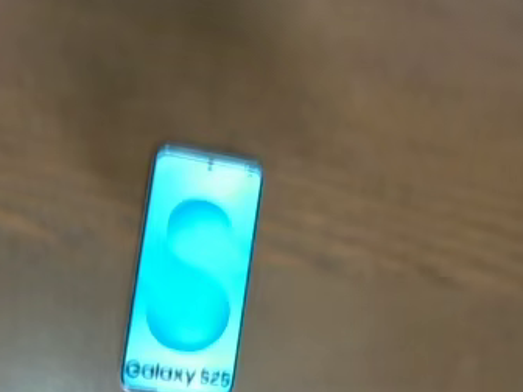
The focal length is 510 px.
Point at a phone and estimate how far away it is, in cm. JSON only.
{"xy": [204, 187], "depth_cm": 31.1}
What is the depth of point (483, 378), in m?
0.371
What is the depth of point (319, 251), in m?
0.340
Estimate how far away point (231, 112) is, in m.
0.325
